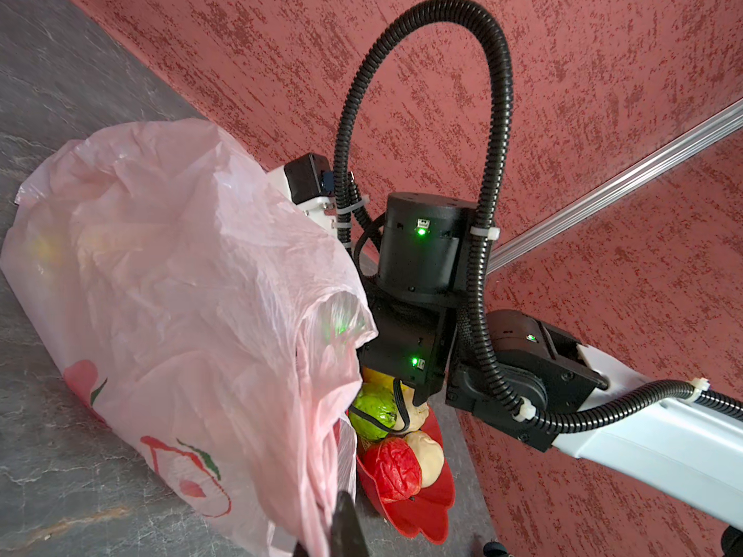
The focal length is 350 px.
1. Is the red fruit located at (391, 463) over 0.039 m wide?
Yes.
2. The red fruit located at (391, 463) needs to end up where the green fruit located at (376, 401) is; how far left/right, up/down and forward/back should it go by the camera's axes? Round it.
0.01 m to the left, 0.06 m up, 0.03 m forward.
